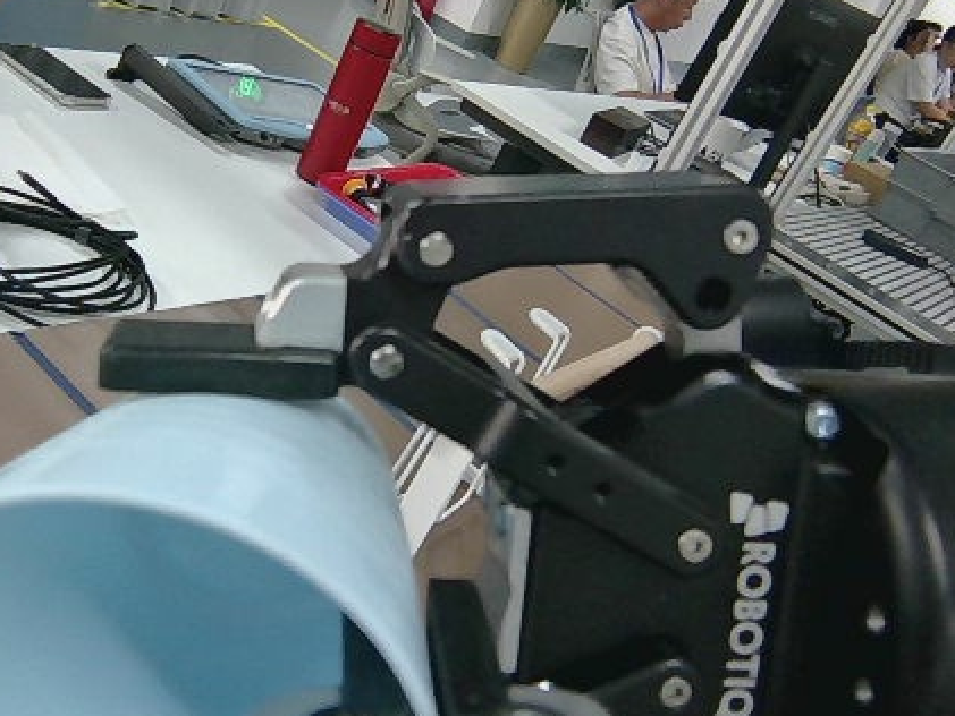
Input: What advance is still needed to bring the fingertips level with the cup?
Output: approximately 0.8 inches
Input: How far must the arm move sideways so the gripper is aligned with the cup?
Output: left by 1.9 inches
